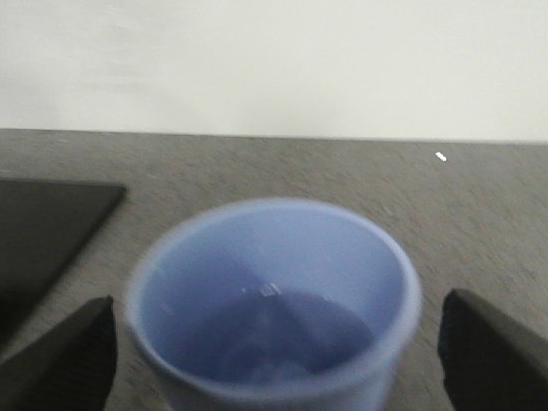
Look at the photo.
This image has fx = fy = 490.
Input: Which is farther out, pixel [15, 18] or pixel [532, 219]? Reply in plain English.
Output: Pixel [15, 18] is the more distant one.
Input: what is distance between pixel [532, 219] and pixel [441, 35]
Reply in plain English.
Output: 17 cm
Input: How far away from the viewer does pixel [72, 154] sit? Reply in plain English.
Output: Approximately 45 cm.
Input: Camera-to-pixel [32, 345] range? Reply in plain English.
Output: Roughly 9 cm from the viewpoint.
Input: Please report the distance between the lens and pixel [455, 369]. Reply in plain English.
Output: It's roughly 11 cm from the lens.
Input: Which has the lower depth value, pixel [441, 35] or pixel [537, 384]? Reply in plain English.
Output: Should be pixel [537, 384].
